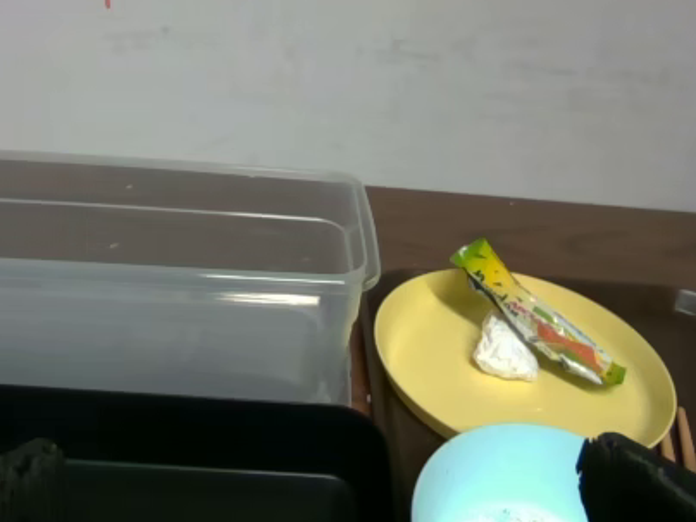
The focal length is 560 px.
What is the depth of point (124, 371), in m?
0.320
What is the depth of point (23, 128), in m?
0.581
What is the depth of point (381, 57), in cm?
54.3
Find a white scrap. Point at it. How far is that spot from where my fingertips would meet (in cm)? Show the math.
Where the fingertips would meet: pixel (315, 467), depth: about 9.5 cm
White scrap: pixel (507, 352), depth: about 35.4 cm
Forward = object depth - fingertip depth = 35.4 - 9.5 = 25.9 cm
Right of the fingertips: about 11.9 cm
Down from the fingertips: about 1.9 cm
Straight-line distance = sqrt(forward^2 + right^2 + down^2) = sqrt(25.9^2 + 11.9^2 + 1.9^2) = 28.6 cm
